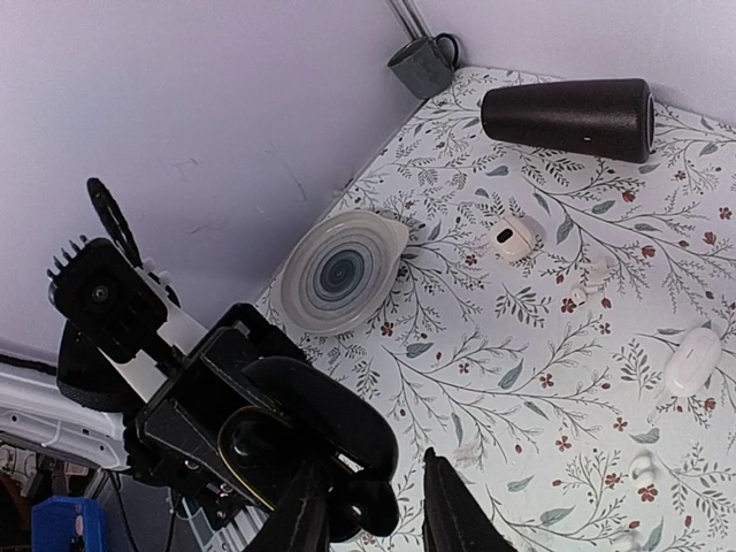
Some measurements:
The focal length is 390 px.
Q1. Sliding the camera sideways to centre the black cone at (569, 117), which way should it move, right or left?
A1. right

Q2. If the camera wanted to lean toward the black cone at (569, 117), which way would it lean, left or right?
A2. right

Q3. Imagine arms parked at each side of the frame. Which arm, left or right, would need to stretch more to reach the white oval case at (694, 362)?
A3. left

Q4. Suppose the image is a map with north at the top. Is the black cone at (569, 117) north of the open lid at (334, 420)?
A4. yes

